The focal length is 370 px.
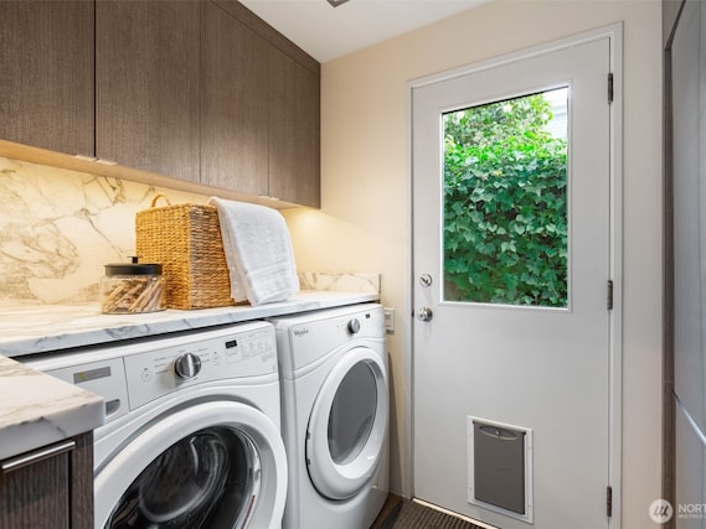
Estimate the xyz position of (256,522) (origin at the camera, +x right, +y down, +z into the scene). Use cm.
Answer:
(-28, 74, 108)

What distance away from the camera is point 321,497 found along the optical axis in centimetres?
133

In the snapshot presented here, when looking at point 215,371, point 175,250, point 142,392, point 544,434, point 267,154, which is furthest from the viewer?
point 267,154

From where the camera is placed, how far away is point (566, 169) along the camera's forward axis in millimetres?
1469

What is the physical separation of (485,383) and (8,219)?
6.27 feet

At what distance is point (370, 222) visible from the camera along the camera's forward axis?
1.97 m

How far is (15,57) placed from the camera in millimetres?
1028

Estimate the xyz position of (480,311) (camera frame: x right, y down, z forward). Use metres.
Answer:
(0.58, 0.21, 1.64)

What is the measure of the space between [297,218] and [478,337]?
125 cm

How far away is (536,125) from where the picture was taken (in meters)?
1.54

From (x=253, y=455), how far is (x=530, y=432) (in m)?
1.13

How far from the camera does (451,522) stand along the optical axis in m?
1.65

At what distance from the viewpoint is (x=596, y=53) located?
1.40 meters

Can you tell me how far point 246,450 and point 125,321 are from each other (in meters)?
0.49

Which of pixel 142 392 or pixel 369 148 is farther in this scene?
pixel 369 148

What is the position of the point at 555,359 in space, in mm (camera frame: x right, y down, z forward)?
(826, 389, 1480)

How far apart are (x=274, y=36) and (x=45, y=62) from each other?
1.04 meters

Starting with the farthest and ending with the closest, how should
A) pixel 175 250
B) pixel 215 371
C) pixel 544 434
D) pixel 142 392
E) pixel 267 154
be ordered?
pixel 267 154 → pixel 544 434 → pixel 175 250 → pixel 215 371 → pixel 142 392

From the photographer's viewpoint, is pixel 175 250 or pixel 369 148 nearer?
pixel 175 250

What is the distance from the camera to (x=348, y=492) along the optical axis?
4.70ft

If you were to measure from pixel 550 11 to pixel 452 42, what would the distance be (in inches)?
16.3

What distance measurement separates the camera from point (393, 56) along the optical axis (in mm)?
1896
